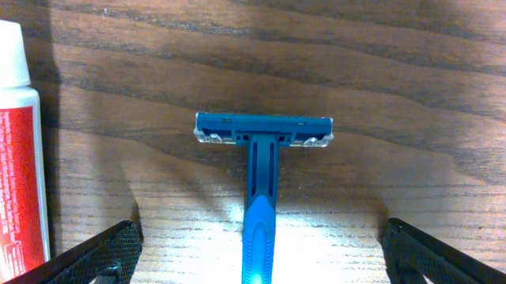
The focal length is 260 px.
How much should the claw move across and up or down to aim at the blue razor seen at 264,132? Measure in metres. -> right: 0.004 m; up: 0.040 m
